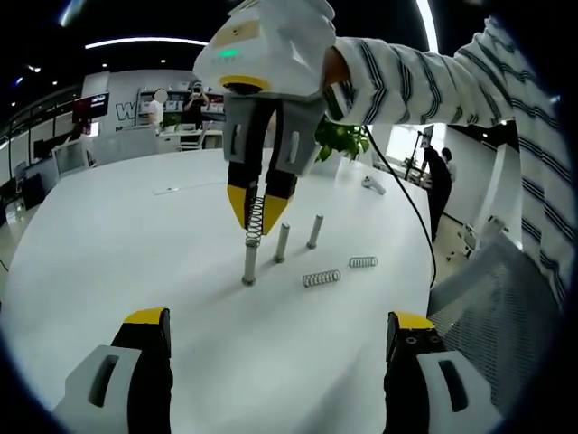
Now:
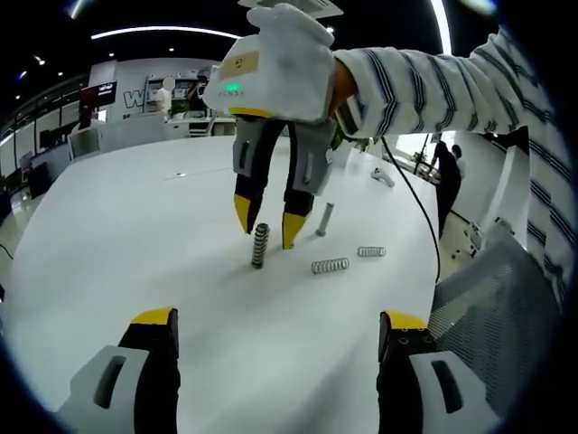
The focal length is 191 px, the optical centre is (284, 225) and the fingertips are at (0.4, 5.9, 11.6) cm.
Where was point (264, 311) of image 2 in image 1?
[257, 327]
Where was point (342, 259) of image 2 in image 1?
[333, 271]
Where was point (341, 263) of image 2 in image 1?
[333, 275]
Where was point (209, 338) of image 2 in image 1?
[204, 353]
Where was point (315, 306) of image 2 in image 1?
[308, 319]
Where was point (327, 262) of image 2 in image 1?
[318, 275]
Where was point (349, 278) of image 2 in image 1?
[342, 289]
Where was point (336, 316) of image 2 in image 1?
[332, 329]
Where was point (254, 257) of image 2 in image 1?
[246, 272]
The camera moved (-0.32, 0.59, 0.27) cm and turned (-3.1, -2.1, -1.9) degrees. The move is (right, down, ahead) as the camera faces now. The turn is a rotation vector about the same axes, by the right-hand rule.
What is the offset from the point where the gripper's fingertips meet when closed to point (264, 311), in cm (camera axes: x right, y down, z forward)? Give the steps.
Same point in image 1: (257, 327)
Lens distortion: too large to triangulate
Depth: about 17.9 cm
Right of the camera: about -2.0 cm
Down from the camera: about 8.6 cm
From the fingertips = (right, down, depth) - fingertips = (-2.0, 8.6, 17.9) - (0.4, 5.9, 11.6) = (-2.4, 2.7, 6.3) cm
Between the fingers? no
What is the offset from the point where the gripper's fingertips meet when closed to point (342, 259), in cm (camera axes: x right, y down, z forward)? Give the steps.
Same point in image 1: (333, 271)
Lens distortion: small
Corrected for the turn = (333, 271) rotated by (3.1, 2.1, 1.9) degrees = (339, 262)
Parallax in x = 339 - 342 = -3 px, too small to triangulate
Depth: about 25.9 cm
Right of the camera: about 8.3 cm
Down from the camera: about 4.7 cm
From the fingertips = (right, down, depth) - fingertips = (8.3, 4.7, 25.9) - (0.4, 5.9, 11.6) = (7.9, -1.2, 14.3) cm
Between the fingers? no
